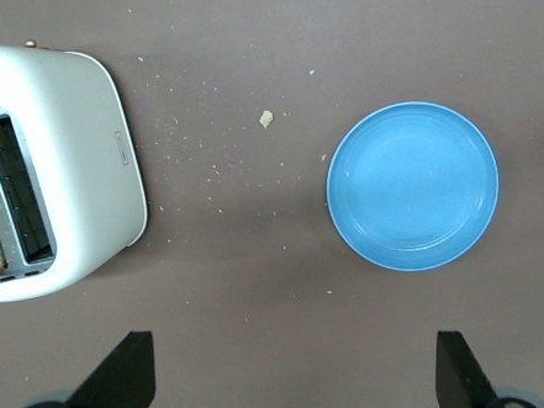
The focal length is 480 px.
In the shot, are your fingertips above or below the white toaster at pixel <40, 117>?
Below
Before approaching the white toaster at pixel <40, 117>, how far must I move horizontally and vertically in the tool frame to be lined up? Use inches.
Left 9.0 inches and up 3.0 inches
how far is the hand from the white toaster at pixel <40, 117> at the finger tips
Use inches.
~13.4 inches
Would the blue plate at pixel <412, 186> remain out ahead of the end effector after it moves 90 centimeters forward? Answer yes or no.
No
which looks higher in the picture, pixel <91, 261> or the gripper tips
Pixel <91, 261>
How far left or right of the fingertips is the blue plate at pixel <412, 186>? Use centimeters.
Right 11.1 centimeters
